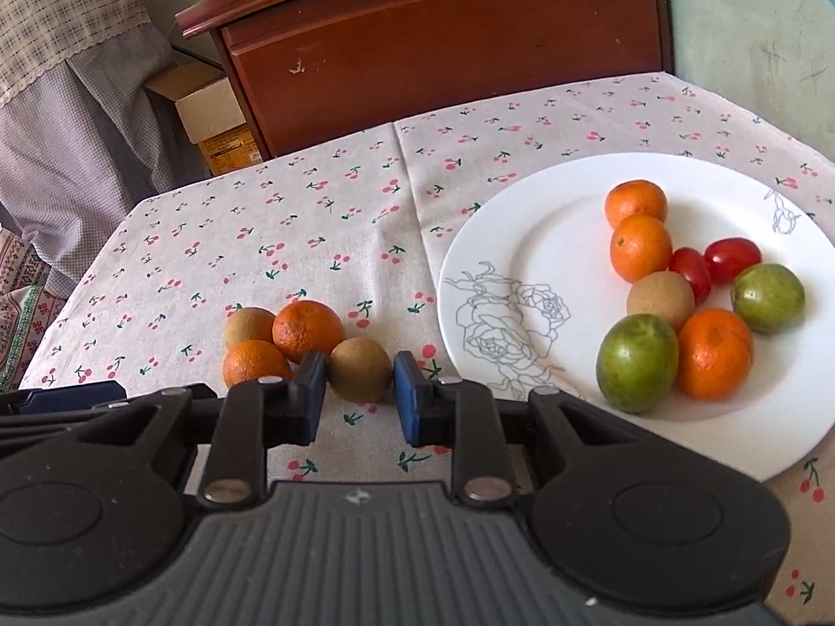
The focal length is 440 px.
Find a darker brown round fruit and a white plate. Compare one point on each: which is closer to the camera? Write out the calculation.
Darker brown round fruit: at (359, 369), depth ≈ 13.6 cm
White plate: at (517, 226), depth ≈ 21.3 cm
Comparison: 13.6 < 21.3
Closer: darker brown round fruit
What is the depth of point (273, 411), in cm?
9.3
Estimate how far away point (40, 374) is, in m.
0.24
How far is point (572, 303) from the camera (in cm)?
17.0
